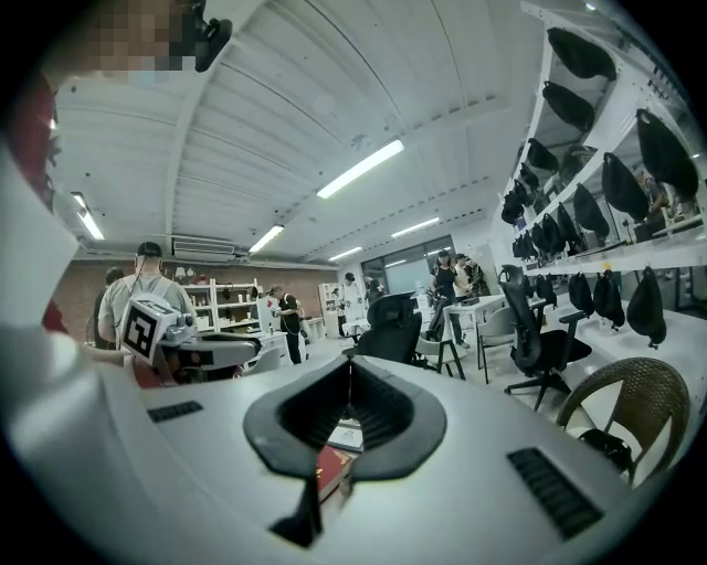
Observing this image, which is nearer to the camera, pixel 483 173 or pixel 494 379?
pixel 494 379

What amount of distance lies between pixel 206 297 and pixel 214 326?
0.733m

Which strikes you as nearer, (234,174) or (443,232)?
(234,174)

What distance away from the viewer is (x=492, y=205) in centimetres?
336.7

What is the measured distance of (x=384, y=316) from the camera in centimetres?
82.9

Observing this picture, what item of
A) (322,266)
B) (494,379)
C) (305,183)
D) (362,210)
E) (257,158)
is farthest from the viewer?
(322,266)

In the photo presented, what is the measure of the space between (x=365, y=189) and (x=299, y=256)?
317.9 centimetres

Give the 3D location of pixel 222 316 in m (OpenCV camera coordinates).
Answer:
(-2.764, 0.871, 2.963)

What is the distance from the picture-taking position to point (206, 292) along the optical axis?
293.6cm

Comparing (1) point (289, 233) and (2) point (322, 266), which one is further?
(2) point (322, 266)

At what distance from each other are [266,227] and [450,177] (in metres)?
3.681

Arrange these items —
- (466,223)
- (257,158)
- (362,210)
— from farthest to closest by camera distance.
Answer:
(466,223) → (362,210) → (257,158)

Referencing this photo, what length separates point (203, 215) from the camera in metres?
2.184

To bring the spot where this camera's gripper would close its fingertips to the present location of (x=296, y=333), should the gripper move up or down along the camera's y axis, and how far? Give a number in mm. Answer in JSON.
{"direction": "down", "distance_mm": 988}

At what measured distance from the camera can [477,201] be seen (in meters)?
3.174

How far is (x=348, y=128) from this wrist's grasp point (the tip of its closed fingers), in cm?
212.6

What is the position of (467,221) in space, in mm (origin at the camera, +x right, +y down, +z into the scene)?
(3056, -1439, 3824)

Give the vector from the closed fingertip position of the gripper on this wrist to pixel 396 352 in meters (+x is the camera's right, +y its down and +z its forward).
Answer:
(0.258, 0.399, 0.799)

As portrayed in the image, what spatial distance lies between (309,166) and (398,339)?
7.254 ft

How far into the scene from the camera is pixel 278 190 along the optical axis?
2218mm

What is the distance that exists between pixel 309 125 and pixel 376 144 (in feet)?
2.699

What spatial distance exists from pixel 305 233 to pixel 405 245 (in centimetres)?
264.4

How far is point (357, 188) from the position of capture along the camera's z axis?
2563 mm

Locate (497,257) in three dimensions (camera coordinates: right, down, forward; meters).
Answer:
(3.635, -0.441, 3.417)

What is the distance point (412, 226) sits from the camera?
145.02 inches

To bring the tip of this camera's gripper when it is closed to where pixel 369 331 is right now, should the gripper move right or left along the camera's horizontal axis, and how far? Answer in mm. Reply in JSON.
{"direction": "right", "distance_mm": 84}

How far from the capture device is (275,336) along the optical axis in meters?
2.366
